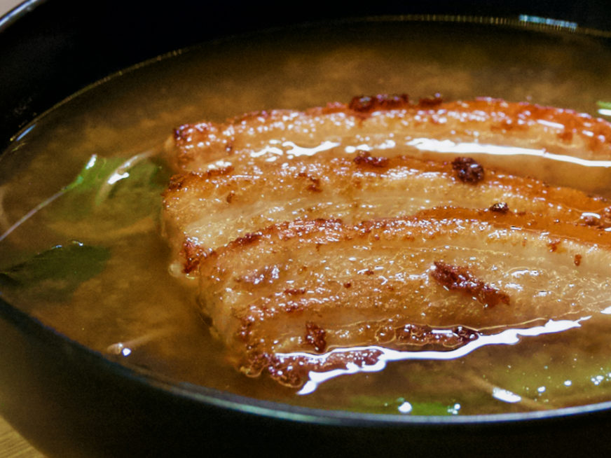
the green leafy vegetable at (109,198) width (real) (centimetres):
1.2
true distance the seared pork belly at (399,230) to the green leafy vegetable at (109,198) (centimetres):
4.4
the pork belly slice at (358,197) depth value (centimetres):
16.2
